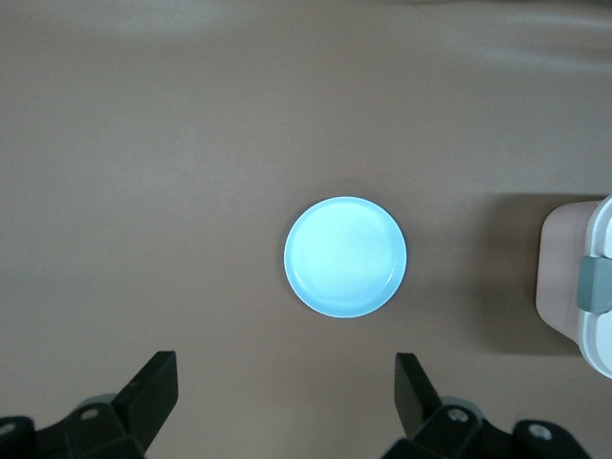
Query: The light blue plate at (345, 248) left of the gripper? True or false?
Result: False.
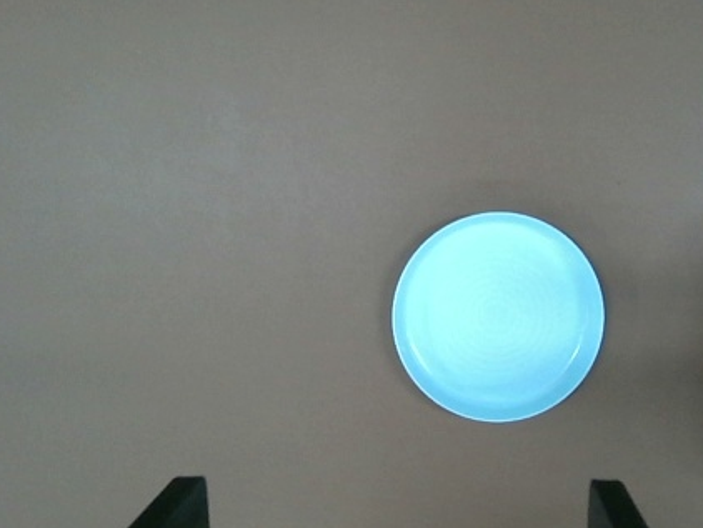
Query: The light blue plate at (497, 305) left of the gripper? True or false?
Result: False.
